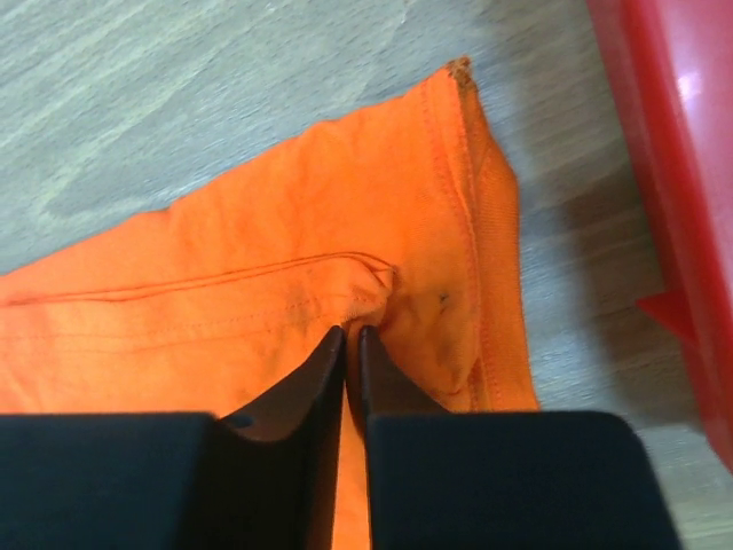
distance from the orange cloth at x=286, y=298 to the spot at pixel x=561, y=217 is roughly 9.3 cm
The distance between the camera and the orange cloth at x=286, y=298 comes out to 15.3 cm.
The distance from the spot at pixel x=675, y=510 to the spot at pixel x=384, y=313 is 12.3 cm.
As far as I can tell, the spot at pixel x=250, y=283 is 15.5 cm from the camera.
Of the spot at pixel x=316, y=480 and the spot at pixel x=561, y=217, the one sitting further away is the spot at pixel x=561, y=217.
